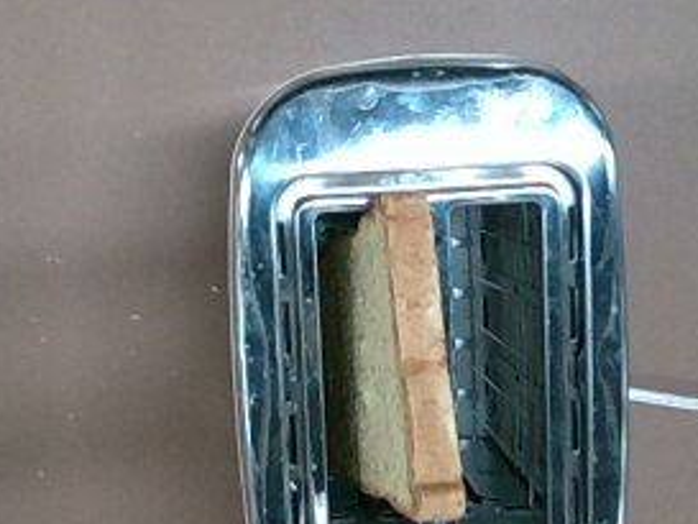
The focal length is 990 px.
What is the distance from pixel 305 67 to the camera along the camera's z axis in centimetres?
55.6

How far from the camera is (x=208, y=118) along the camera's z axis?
1.819 ft

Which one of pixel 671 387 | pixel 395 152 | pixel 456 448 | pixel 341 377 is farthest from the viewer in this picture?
pixel 671 387

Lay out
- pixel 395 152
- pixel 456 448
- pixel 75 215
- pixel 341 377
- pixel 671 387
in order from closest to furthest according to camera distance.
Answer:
pixel 456 448 → pixel 395 152 → pixel 341 377 → pixel 75 215 → pixel 671 387

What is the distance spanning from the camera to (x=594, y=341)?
402 mm

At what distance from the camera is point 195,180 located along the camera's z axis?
0.56m

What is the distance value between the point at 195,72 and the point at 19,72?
0.329ft

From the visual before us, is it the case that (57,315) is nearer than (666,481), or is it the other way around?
(57,315)

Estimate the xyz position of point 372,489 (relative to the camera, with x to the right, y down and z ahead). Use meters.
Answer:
(0.008, 0.090, 0.396)

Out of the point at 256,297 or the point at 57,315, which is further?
the point at 57,315

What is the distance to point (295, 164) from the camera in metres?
0.38

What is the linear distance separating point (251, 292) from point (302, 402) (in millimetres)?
49

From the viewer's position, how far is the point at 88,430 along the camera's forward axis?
0.57 m

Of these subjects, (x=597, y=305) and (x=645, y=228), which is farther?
(x=645, y=228)

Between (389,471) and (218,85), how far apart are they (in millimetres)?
269

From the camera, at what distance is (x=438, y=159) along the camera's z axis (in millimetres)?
384

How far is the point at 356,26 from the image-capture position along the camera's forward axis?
557 mm

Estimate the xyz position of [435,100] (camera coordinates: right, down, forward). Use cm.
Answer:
(3.2, -6.1, 38.3)

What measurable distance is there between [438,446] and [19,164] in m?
0.32

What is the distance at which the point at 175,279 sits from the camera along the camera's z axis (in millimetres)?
562

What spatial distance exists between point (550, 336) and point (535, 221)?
0.153ft

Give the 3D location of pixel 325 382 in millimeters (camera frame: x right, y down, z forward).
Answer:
(-11, 50, 418)

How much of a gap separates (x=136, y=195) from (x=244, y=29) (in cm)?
11.1
